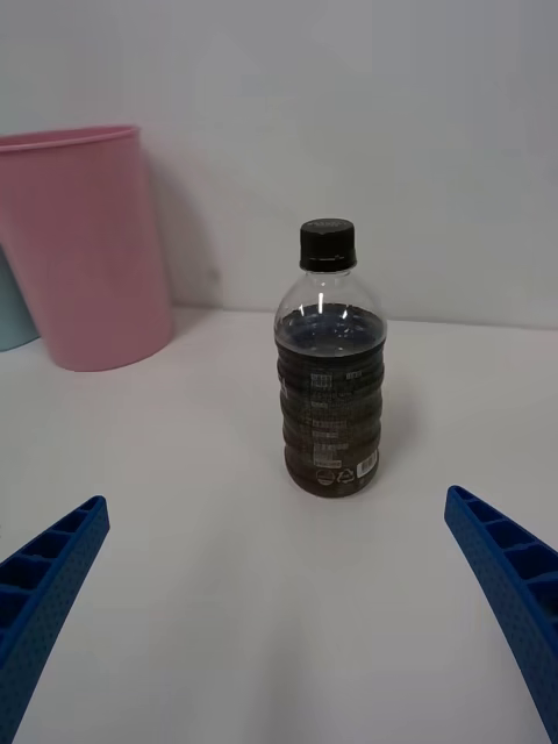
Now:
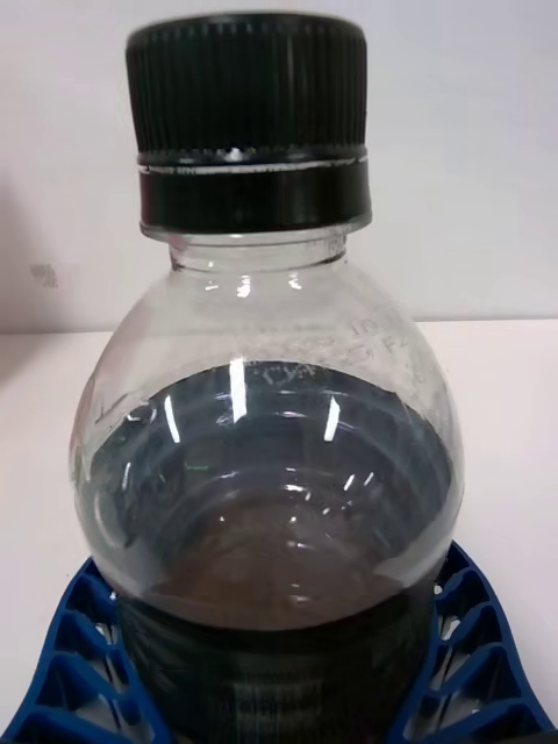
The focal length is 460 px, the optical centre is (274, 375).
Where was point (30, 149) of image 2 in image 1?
[217, 203]
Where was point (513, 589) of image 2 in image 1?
[435, 444]
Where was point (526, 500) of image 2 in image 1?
[462, 413]
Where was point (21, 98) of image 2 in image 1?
[218, 178]
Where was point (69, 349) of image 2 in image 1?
[219, 318]
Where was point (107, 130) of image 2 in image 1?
[260, 196]
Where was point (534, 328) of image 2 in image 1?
[521, 333]
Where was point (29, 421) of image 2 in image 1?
[198, 351]
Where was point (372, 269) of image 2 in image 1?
[410, 285]
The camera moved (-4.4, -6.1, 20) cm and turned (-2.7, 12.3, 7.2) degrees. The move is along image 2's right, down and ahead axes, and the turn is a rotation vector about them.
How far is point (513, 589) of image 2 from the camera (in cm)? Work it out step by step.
In image 1: (435, 444)
Lens distortion: small
Corrected for the turn = (435, 444) rotated by (2.7, -12.3, -7.2) degrees = (336, 406)
Disparity in y = 406 - 589 = -183 px
Pixels from centre = 406 - 375 = 31 px
Depth = (focal length * move down - pixels from centre * move ahead) / disparity = (460 * (-6.1) - 31 * 20) / (-183) = (-2806 - 620) / (-183) = -3426 / (-183) = 18.7 cm
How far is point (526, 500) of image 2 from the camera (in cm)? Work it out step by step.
In image 1: (462, 413)
Lens distortion: small
Corrected for the turn = (462, 413) rotated by (2.7, -12.3, -7.2) degrees = (356, 373)
Disparity in x = 356 - 526 = -170 px
Pixels from centre = 356 - 274 = 82 px
Depth = (focal length * move right - pixels from centre * move ahead) / disparity = (460 * (-4.4) - 82 * 20) / (-170) = (-2024 - 1640) / (-170) = -3664 / (-170) = 21.6 cm
